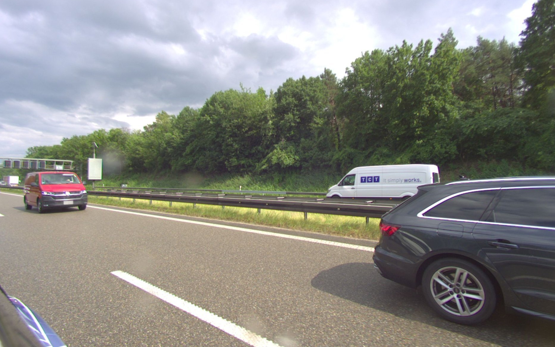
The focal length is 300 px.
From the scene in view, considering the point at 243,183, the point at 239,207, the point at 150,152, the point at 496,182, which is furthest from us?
the point at 150,152

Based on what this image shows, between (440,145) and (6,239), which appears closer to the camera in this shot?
(6,239)

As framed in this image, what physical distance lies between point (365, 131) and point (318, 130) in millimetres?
6582

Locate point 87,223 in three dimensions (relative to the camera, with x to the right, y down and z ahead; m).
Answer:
(-6.81, 1.75, 10.54)

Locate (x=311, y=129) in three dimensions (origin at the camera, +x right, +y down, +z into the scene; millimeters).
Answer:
(5469, -6954, 48178)

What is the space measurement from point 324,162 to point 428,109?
13715 mm

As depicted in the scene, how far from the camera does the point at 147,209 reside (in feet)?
47.9

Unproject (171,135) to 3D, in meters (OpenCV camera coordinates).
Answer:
(-27.68, -9.69, 76.96)

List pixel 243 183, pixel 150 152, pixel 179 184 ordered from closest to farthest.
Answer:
pixel 243 183
pixel 179 184
pixel 150 152

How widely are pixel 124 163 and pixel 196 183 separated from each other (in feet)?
108

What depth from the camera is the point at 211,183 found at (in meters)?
53.1

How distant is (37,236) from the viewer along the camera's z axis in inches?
317

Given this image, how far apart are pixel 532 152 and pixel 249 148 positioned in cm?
3684

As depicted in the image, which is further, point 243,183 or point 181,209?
point 243,183

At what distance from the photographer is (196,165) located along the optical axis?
57.7 m

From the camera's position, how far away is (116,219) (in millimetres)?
11660

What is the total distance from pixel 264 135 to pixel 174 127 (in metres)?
27.5

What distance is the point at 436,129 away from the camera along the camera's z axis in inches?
1287

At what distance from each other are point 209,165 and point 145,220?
4479cm

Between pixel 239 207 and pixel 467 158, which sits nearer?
pixel 239 207

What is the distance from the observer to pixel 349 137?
4230cm

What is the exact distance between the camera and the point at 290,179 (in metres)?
42.2

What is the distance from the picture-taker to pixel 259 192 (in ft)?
141
